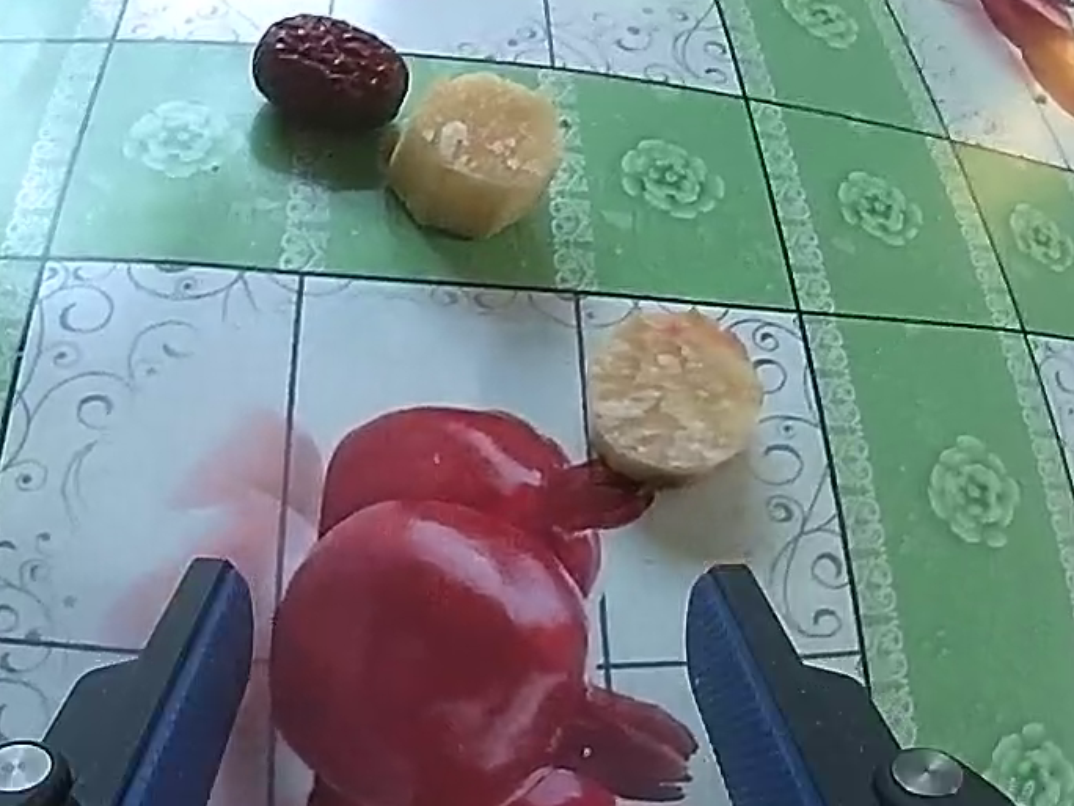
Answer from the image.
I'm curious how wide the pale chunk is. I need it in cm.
2.7 cm or so.
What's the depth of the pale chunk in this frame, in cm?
Depth: 16.3 cm.
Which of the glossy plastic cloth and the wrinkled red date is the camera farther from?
That's the glossy plastic cloth.
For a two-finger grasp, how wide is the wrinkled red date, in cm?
I'd say 3.0 cm.
